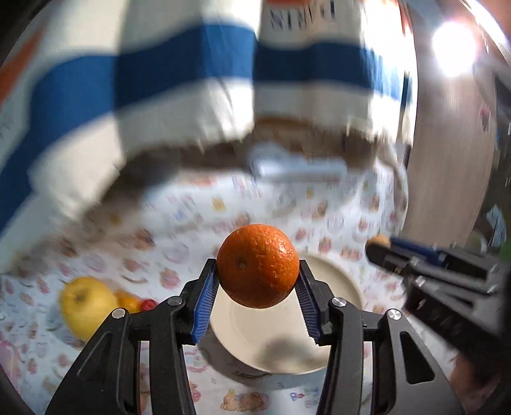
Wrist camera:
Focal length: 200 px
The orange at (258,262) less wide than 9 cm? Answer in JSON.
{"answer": true}
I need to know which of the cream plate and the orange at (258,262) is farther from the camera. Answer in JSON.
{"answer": "cream plate"}
